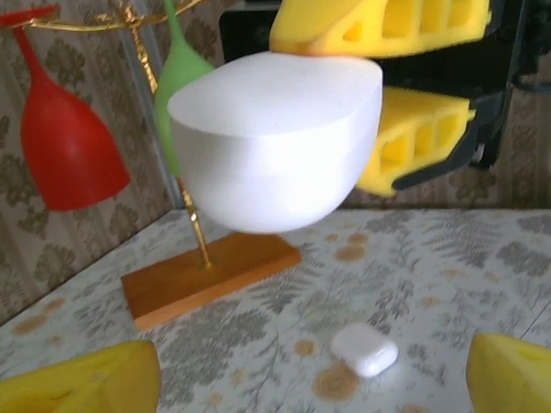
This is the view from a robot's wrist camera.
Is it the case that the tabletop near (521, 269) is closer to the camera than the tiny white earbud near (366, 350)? No.
